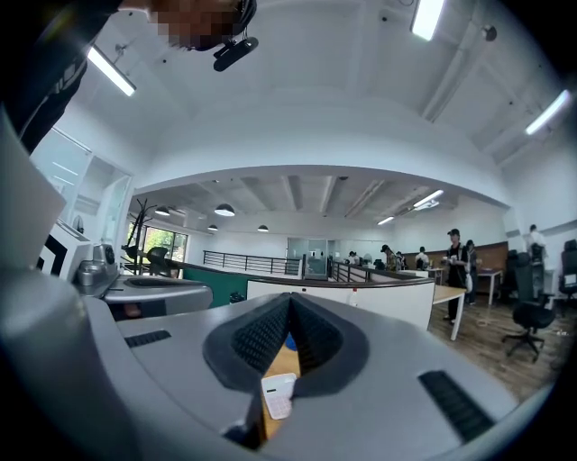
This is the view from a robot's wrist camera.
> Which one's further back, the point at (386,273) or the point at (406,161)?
point at (386,273)
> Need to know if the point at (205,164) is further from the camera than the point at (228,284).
yes
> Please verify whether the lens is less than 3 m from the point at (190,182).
yes
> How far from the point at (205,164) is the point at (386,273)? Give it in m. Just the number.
3.12
